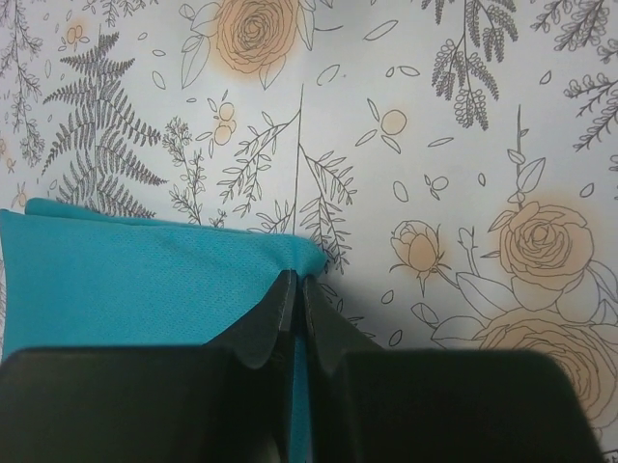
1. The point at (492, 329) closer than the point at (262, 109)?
Yep
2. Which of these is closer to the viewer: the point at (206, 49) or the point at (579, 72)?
The point at (579, 72)
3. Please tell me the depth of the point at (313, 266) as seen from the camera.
~0.147 meters
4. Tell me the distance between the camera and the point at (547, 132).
~0.118 meters
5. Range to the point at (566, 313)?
~0.118 meters
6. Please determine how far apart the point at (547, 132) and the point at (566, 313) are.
~0.057 meters
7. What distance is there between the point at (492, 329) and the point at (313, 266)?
~0.066 meters
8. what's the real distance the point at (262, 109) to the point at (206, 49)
~0.043 meters
